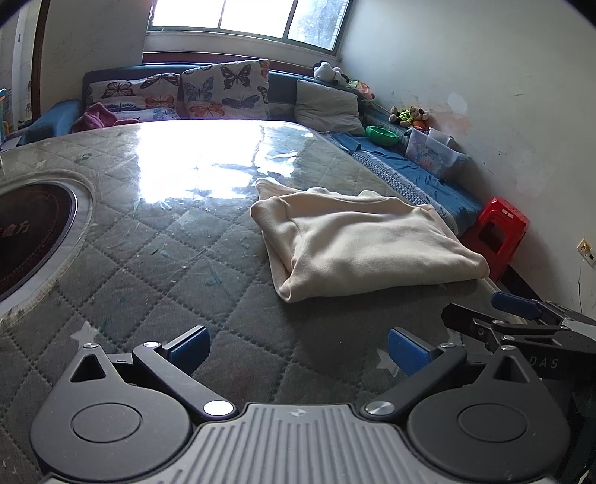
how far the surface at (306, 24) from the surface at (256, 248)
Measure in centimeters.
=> about 315.1 cm
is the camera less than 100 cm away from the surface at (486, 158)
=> no
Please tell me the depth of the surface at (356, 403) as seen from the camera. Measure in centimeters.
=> about 16.6 cm
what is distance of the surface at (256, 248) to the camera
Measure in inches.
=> about 10.0 in
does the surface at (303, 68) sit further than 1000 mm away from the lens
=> yes
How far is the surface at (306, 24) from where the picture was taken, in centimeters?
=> about 214.0 cm
